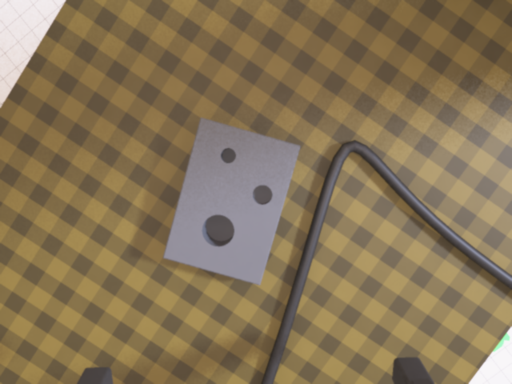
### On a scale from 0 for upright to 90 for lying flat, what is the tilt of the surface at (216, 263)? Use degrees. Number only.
90

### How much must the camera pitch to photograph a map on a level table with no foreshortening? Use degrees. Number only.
5

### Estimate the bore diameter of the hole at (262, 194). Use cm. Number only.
1

